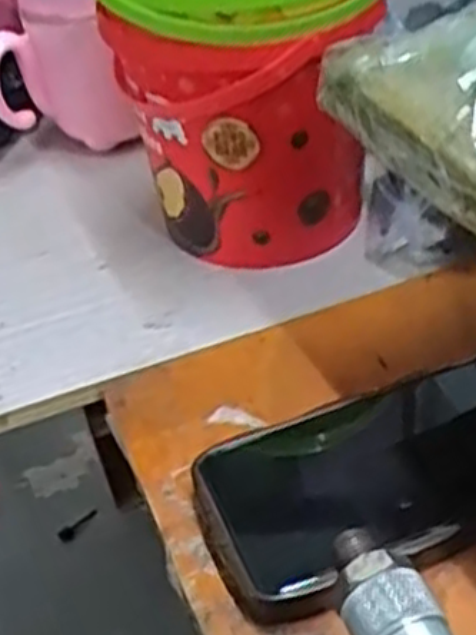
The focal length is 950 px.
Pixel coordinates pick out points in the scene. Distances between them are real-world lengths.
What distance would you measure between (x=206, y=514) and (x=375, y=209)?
0.21 metres

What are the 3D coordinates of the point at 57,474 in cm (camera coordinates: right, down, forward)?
(-25.7, 22.4, 136.3)

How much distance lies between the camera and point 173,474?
374 millimetres

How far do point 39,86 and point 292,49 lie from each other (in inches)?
8.56

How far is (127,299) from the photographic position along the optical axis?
480 millimetres

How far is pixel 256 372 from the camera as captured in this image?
0.42m

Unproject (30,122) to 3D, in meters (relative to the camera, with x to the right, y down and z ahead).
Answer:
(-0.122, -0.115, 0.579)

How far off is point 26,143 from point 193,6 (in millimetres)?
249

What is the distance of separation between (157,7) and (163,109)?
5.1 cm

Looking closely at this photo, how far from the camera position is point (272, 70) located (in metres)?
0.40

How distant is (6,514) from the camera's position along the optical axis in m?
1.32

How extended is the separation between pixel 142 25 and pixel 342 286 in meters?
0.15

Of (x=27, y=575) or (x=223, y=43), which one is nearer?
(x=223, y=43)

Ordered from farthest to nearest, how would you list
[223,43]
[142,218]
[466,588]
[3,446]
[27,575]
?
1. [3,446]
2. [27,575]
3. [142,218]
4. [223,43]
5. [466,588]

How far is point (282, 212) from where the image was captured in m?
0.46

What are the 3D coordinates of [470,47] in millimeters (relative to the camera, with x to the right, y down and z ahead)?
(75, -87, 309)

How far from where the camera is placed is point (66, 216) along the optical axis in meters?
0.53

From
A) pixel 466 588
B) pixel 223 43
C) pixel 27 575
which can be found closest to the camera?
pixel 466 588

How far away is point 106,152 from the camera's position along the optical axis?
584 millimetres

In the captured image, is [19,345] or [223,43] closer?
[223,43]

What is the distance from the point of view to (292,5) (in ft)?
1.27

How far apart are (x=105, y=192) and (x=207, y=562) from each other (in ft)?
0.89
